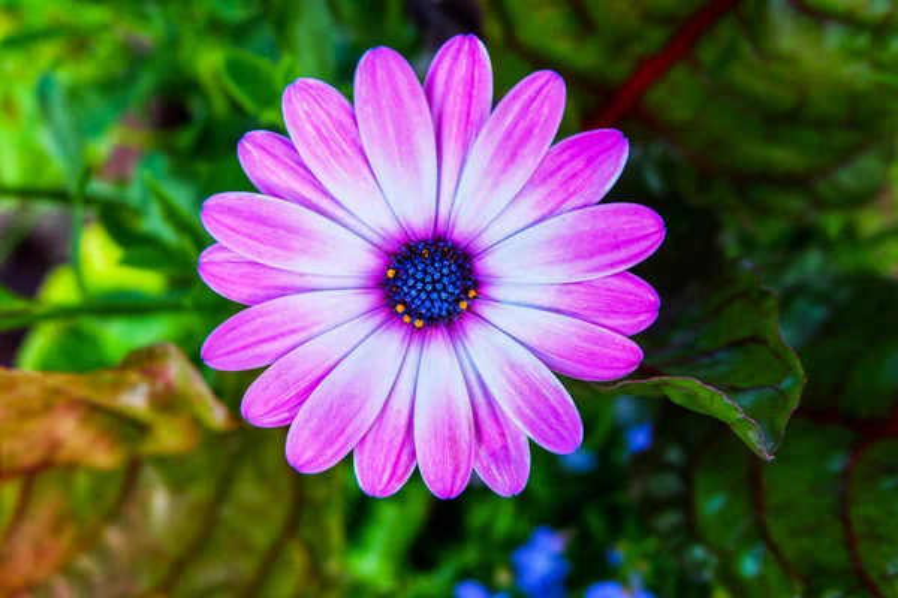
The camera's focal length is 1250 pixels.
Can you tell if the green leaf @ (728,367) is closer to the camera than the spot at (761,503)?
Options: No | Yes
Yes
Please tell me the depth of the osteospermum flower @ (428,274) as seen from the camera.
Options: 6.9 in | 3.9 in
6.9 in
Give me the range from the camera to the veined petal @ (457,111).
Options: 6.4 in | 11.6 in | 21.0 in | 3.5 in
6.4 in
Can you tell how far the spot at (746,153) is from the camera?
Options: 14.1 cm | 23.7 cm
23.7 cm
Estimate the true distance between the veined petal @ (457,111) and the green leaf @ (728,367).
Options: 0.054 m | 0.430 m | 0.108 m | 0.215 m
0.054 m
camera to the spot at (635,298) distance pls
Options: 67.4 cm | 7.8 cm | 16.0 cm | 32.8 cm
16.0 cm
